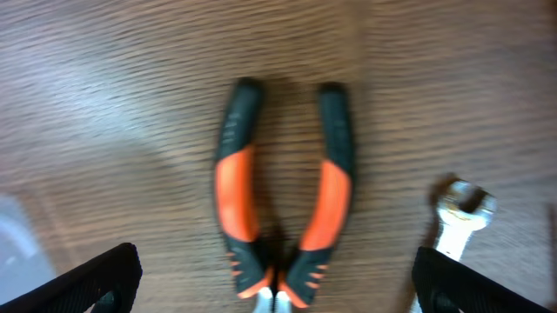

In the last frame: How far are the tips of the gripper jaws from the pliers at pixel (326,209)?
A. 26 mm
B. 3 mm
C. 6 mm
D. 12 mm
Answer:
A
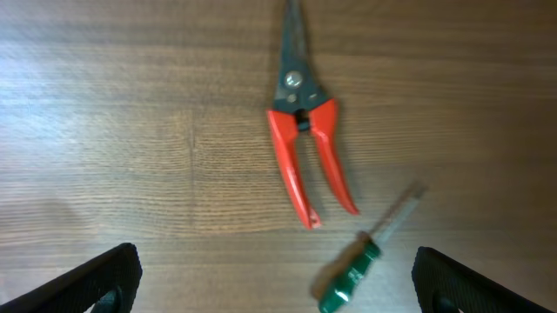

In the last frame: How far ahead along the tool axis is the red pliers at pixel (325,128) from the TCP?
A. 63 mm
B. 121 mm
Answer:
B
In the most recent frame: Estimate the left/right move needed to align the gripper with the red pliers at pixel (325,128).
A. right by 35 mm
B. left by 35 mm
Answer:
A
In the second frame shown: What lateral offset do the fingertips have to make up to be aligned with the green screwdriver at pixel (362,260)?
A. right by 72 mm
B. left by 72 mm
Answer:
A
